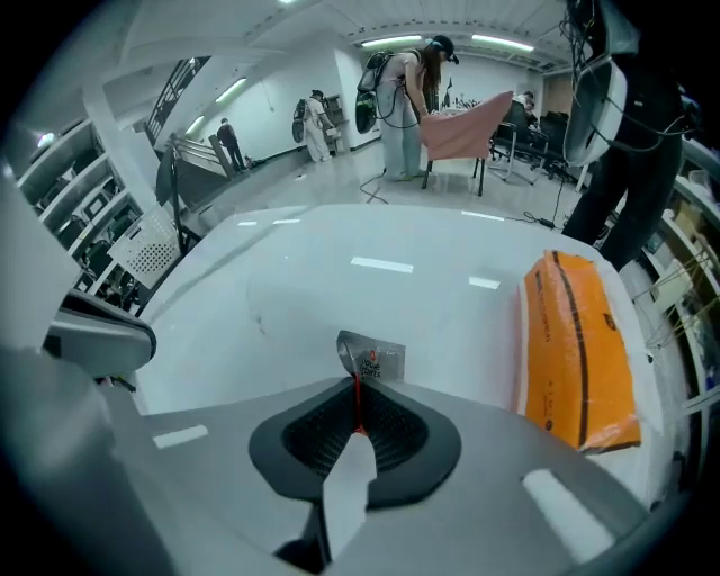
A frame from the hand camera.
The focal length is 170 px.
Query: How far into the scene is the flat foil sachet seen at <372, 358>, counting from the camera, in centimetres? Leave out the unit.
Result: 11.5
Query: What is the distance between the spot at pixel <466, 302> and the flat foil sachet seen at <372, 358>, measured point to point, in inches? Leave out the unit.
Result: 4.5
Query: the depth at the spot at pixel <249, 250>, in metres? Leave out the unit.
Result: 0.293
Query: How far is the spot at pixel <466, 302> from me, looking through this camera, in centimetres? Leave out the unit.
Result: 15.6
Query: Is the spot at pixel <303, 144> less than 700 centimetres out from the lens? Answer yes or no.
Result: yes
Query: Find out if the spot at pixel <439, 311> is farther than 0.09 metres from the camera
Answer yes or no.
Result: yes
